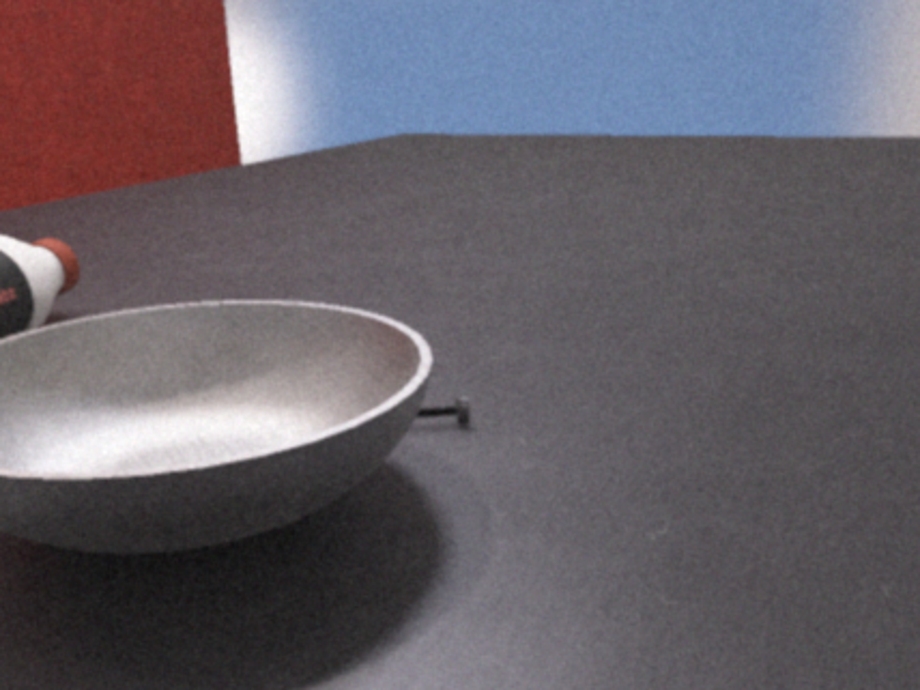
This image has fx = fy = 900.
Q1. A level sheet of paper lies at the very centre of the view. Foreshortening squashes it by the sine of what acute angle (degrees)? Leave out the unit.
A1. 17

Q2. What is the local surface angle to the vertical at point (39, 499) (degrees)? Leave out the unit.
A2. 13

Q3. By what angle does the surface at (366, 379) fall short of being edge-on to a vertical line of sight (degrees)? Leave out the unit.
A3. 38

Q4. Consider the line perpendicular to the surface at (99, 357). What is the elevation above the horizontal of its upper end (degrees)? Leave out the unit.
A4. 27

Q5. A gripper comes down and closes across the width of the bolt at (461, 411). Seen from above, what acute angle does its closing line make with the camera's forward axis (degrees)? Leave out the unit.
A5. 8

